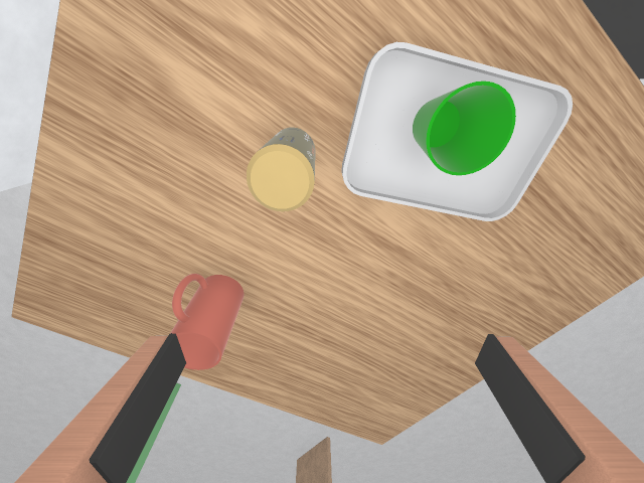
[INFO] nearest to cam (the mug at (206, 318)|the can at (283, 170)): The can.
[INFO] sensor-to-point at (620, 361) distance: 169 centimeters.
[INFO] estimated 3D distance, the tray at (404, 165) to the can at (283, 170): 19 centimeters.
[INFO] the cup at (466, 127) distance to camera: 29 centimeters.
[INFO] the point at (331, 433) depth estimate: 207 centimeters.
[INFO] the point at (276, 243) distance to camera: 38 centimeters.
